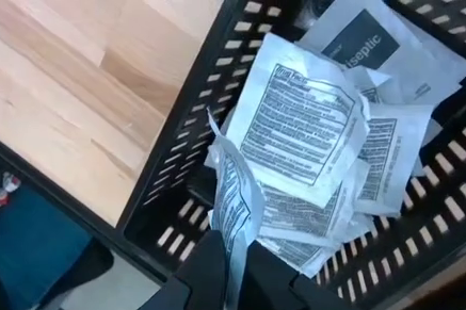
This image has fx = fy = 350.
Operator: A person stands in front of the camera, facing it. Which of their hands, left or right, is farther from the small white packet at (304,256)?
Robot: right
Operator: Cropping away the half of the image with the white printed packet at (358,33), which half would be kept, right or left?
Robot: left
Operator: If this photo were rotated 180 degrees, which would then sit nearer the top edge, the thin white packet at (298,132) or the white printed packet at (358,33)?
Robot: the thin white packet
